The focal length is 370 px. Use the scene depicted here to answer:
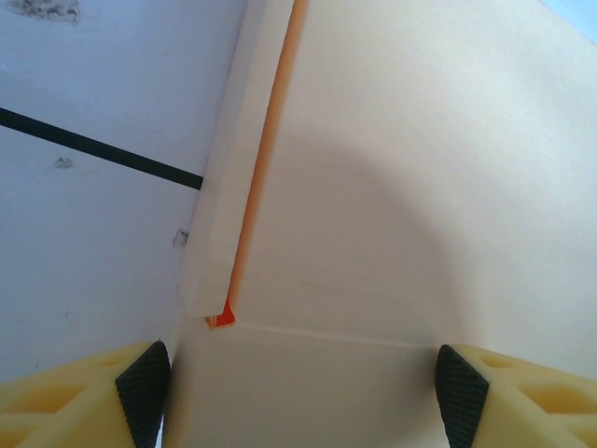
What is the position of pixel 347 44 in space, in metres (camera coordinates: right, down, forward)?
(0.015, -0.053, 0.106)

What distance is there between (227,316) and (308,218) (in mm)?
31

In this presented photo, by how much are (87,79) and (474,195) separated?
0.125 m

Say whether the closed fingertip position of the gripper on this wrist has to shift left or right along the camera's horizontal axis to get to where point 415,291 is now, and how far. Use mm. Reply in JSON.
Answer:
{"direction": "right", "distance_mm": 34}

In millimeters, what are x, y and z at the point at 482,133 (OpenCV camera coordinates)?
(68, -34, 135)

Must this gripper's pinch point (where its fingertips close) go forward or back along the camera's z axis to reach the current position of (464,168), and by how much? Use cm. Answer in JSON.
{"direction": "forward", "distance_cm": 3.4}

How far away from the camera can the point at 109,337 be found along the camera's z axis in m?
0.098

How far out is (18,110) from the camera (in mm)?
89

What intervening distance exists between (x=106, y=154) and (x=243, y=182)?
39 millimetres

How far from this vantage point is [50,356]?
9.3 centimetres

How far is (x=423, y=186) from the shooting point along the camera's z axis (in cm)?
11.6

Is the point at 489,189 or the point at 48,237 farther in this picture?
the point at 489,189

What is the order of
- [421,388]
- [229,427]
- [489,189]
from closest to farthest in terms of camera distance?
1. [229,427]
2. [421,388]
3. [489,189]

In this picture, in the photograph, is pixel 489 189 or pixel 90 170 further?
pixel 489 189

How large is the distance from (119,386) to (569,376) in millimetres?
87

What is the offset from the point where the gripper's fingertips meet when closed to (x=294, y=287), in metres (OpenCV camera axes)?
(-0.002, -0.019, -0.004)

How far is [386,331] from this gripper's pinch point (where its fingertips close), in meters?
0.025

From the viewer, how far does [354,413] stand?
0.303ft

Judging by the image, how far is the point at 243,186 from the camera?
9.0 cm

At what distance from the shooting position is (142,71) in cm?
10.0

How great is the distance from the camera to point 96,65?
9.5cm

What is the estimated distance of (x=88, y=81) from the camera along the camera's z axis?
0.095 meters

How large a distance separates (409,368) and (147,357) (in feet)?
0.225

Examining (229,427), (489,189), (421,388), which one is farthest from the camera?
(489,189)

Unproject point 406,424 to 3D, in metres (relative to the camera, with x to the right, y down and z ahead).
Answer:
(0.030, 0.054, 0.101)

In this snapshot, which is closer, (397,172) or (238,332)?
(238,332)

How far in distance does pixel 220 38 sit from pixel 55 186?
0.062 meters
